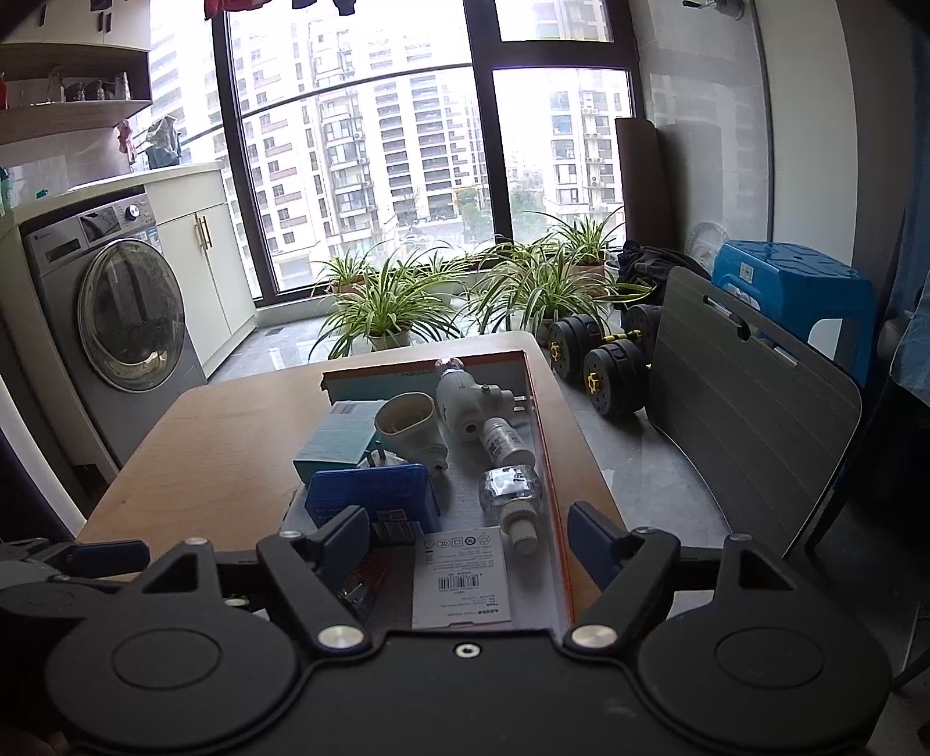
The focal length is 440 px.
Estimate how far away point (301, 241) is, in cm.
188.3
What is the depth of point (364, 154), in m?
1.677
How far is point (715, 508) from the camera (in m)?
0.735
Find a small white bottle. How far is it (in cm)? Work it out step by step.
Location: (506, 442)
Edges: (488, 455), (521, 438)
Size in the image = sqrt((521 - 488)^2 + (455 - 438)^2) = 37 px
Real size ≈ 3.0 cm
Distance = focal length * real size / size in the image = 440 * 3.0 / 37 = 35.7 cm
